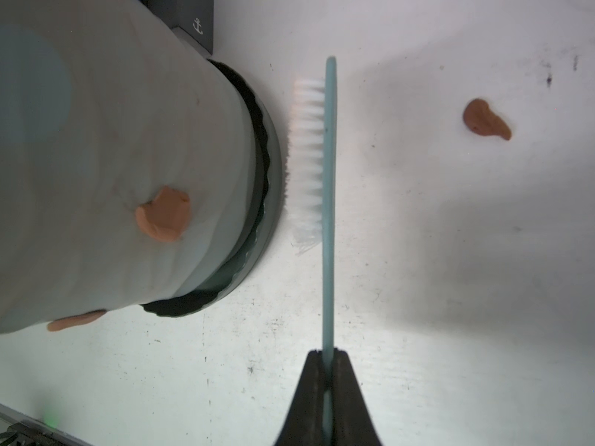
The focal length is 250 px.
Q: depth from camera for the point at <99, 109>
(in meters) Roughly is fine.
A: 0.12m
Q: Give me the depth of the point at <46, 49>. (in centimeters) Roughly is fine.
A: 11cm
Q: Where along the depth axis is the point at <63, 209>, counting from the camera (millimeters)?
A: 117mm
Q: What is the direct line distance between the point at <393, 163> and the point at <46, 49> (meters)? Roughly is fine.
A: 0.18m
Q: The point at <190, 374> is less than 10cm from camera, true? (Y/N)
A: N
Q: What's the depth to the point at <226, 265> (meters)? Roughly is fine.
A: 0.21m
